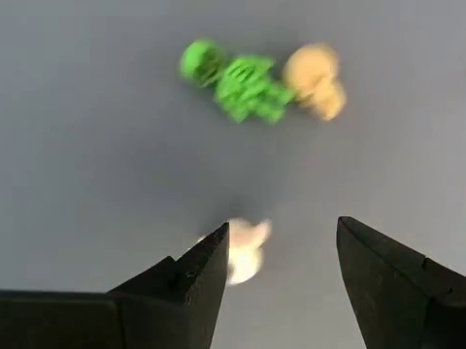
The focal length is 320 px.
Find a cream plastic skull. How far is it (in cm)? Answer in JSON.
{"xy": [313, 66], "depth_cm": 9.5}
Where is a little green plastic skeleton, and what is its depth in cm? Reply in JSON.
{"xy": [249, 93], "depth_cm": 9.5}
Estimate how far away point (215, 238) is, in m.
0.086
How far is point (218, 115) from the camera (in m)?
0.107
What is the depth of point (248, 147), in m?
0.113
